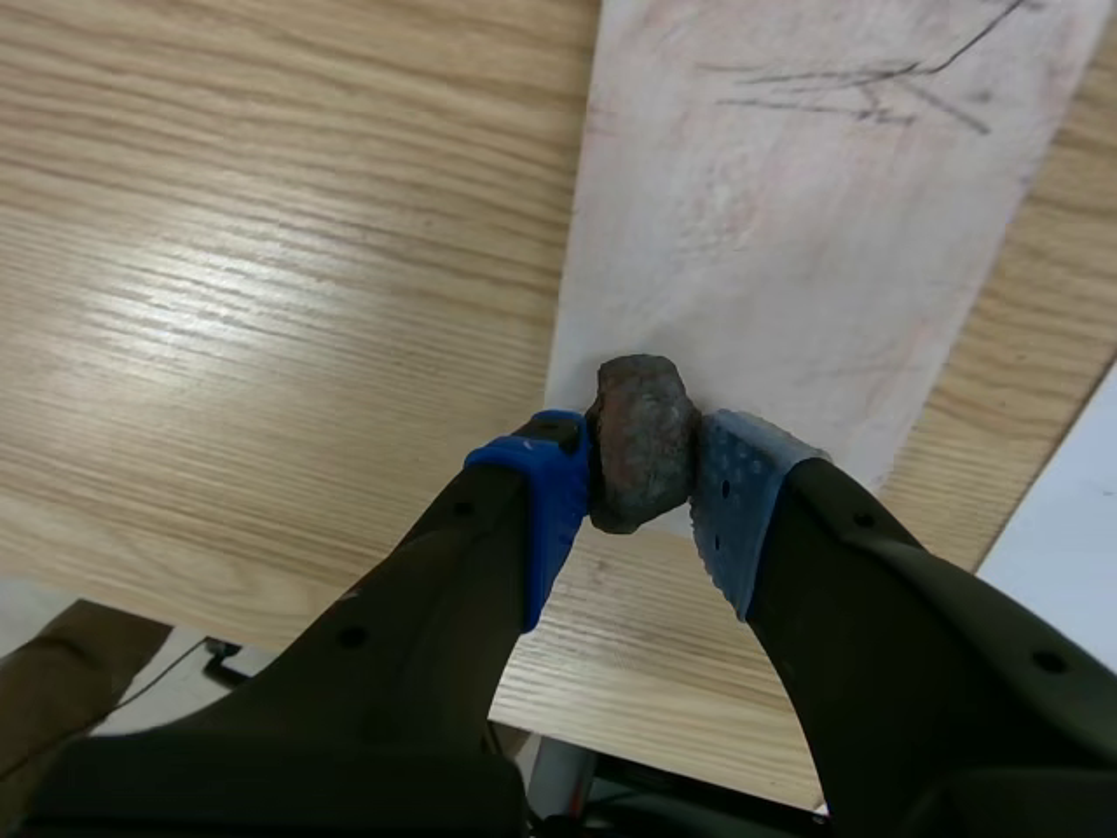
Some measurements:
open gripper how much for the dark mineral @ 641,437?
About 1.9 cm

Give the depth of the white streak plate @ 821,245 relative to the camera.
About 9.9 cm

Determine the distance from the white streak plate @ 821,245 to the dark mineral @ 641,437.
About 4.6 cm

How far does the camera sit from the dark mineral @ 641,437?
About 12.6 cm

